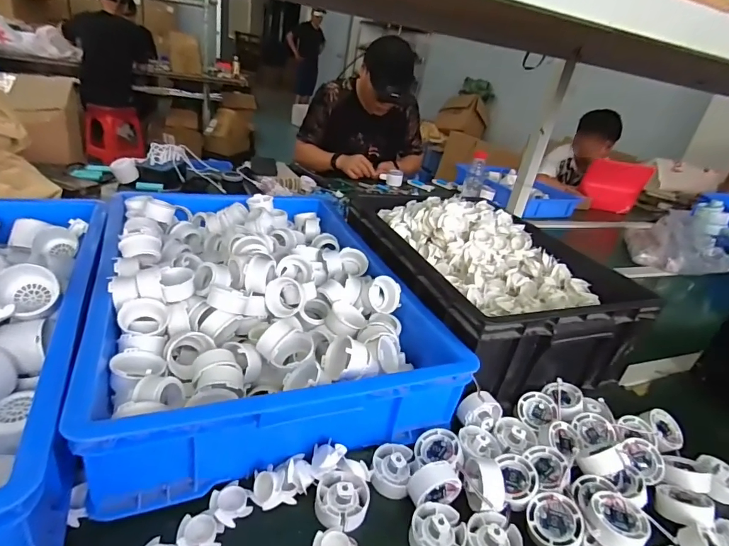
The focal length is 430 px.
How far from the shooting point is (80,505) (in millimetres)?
400

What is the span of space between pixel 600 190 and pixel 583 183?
0.267 ft

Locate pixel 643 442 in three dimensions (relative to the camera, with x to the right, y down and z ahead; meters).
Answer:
(0.354, 0.215, 0.540)

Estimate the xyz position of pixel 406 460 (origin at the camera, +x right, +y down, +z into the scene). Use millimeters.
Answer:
(49, 218, 495)

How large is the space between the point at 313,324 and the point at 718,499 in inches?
22.05

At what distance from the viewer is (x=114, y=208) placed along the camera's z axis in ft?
2.38

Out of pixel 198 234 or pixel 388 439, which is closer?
pixel 388 439

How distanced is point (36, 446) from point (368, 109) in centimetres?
150.2

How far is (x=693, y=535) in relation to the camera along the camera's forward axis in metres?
0.44

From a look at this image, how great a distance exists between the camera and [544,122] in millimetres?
1236

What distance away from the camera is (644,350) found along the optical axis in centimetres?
87.6

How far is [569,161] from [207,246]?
170.5 centimetres

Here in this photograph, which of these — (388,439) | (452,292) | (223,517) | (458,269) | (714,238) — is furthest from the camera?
(714,238)

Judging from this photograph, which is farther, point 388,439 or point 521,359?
point 521,359

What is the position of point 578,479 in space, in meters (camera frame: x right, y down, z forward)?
(0.245, 0.236, 0.488)

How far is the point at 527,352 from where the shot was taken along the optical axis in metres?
0.58

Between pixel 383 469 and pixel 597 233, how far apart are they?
4.392 ft

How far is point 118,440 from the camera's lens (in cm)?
36.1

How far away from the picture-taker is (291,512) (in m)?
0.43

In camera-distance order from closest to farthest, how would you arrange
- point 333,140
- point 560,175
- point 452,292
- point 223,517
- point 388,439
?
1. point 223,517
2. point 388,439
3. point 452,292
4. point 333,140
5. point 560,175

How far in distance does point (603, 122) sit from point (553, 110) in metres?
0.74

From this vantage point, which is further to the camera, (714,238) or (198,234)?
(714,238)

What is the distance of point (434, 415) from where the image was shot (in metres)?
0.55
